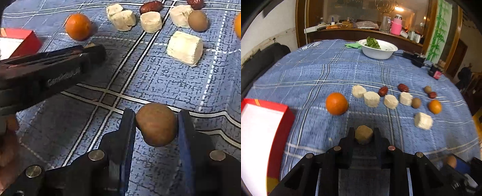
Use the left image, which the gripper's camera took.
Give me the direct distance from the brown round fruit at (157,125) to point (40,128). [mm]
It's about 136 mm.

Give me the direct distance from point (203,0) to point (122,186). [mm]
It's about 240 mm.

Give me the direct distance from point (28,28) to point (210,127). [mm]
It's about 366 mm.

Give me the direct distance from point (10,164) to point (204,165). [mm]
It's about 139 mm.

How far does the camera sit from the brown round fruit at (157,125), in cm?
Close to 10.7 cm.

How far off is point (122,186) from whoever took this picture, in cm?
Maybe 7.3 cm.

